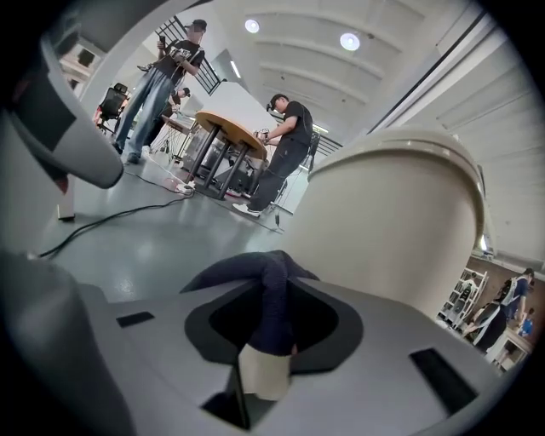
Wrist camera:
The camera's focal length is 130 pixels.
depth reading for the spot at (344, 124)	17.7 feet
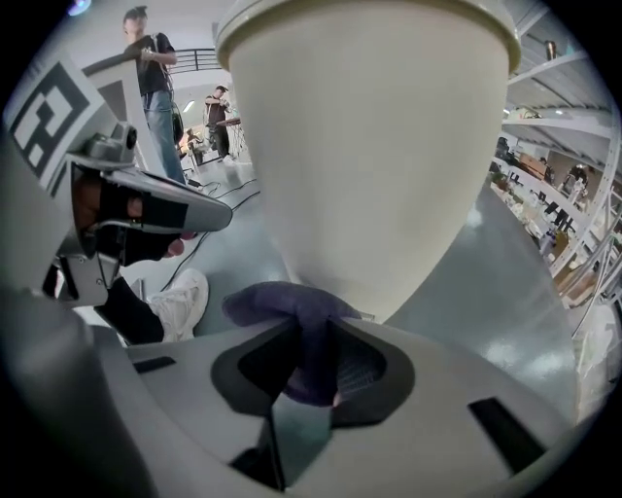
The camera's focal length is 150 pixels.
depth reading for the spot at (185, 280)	1.0 feet
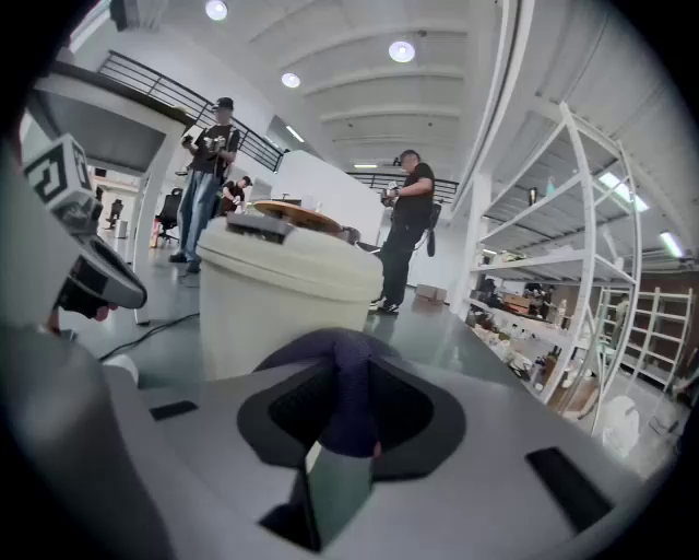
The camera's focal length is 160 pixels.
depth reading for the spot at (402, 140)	17.6 feet
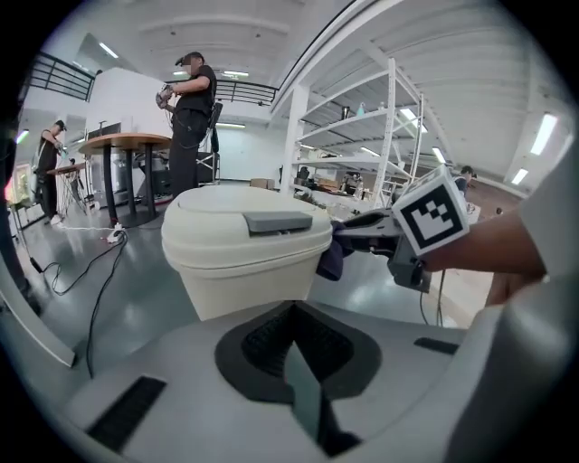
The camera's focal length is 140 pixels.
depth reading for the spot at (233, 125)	13.3 feet
